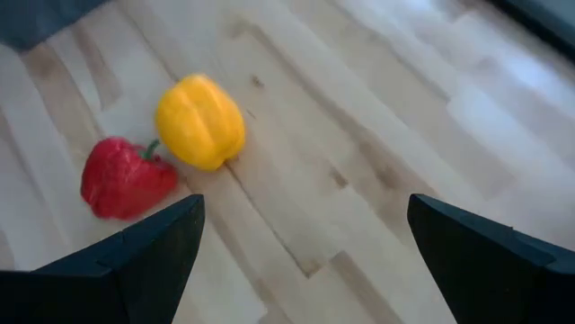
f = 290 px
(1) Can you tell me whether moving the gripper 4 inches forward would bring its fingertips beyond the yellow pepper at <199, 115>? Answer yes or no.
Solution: No.
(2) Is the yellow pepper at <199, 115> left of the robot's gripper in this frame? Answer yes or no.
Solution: Yes.
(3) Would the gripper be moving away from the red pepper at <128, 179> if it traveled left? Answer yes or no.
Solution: No.
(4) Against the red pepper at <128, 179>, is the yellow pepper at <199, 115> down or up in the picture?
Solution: Up.
